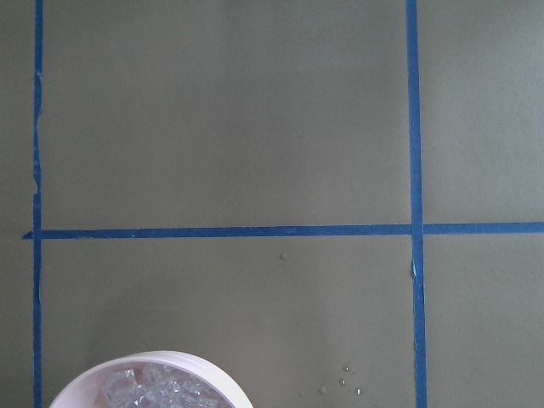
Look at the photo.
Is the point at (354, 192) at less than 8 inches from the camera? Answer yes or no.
no
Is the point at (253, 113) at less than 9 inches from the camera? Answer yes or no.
no
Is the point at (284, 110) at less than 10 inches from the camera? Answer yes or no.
no
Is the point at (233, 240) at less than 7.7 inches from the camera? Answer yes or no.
no
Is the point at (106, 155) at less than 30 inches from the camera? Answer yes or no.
yes
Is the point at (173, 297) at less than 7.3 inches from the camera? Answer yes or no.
no
